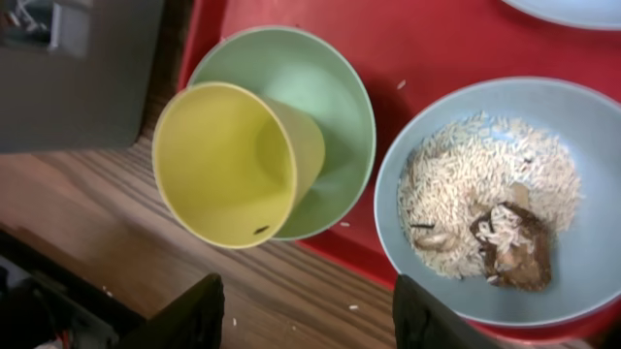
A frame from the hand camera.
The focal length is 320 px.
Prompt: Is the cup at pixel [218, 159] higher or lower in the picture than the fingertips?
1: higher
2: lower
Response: 1

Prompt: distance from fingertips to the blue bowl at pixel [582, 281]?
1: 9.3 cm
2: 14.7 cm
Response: 2

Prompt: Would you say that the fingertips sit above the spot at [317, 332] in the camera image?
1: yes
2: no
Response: 1

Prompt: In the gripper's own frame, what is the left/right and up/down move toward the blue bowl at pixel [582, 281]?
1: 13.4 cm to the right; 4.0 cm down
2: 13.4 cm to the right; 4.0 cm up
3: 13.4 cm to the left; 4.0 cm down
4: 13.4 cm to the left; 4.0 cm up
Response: 1

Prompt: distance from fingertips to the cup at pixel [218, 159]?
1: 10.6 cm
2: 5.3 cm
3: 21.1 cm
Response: 1

